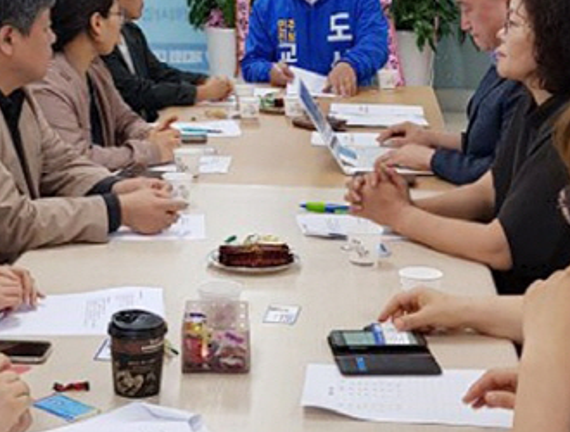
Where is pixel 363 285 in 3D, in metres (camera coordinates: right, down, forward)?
(0.15, 0.14, 2.61)

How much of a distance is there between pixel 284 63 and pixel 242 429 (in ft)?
13.6

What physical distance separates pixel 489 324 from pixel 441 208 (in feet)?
4.01

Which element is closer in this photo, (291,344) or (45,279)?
(291,344)

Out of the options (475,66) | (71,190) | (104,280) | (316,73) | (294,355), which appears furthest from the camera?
(475,66)

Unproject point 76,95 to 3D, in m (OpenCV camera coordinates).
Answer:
(-0.62, -0.36, 3.94)

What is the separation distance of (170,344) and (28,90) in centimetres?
146

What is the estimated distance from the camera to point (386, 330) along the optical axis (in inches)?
89.3

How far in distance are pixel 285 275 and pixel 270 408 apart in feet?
2.53

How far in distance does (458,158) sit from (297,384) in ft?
6.19

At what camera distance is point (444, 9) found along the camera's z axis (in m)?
8.27

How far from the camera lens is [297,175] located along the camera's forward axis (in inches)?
150

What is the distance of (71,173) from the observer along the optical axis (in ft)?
11.5

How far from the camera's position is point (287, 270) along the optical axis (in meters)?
2.71

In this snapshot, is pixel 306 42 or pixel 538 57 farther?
pixel 306 42

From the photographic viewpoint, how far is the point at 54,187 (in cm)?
351

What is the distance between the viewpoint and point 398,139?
429 centimetres

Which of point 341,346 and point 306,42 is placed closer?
point 341,346

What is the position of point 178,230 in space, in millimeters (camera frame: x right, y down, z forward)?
(-247, 34, 3079)

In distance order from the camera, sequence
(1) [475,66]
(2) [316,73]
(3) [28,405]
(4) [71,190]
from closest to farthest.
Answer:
1. (3) [28,405]
2. (4) [71,190]
3. (2) [316,73]
4. (1) [475,66]

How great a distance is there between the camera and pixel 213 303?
208 centimetres

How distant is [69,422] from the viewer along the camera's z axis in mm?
1852

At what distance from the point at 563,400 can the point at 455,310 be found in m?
0.84
